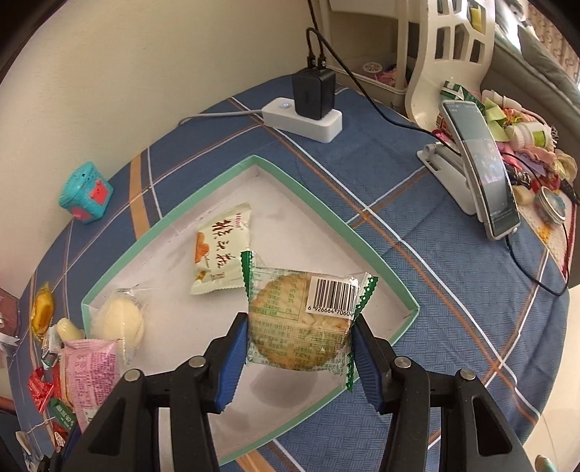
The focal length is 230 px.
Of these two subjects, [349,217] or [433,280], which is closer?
[433,280]

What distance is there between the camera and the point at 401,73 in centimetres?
31.9

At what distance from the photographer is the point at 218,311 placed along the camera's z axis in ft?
0.64

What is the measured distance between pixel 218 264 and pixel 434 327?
201 millimetres

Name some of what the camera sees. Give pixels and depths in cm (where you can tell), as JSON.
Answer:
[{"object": "bun", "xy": [121, 319], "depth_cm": 16.2}, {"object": "green-edged clear cracker packet", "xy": [300, 323]}, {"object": "box", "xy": [370, 252], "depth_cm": 17.6}]

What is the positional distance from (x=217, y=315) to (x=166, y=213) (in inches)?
6.24

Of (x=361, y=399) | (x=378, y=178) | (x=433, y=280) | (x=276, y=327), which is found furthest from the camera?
(x=378, y=178)

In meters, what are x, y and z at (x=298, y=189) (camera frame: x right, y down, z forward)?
(0.008, -0.046, 0.223)

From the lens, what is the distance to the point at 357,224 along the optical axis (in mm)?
221

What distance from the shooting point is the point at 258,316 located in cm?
10.7

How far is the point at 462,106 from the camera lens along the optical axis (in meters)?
0.18

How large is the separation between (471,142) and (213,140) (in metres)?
0.35

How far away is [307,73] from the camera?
226 mm

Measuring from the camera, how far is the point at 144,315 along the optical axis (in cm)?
20.3

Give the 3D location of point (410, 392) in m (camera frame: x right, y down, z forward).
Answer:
(0.038, 0.048, 0.052)

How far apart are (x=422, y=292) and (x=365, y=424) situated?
124 mm

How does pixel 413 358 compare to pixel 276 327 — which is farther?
pixel 413 358

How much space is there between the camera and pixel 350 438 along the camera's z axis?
124 millimetres
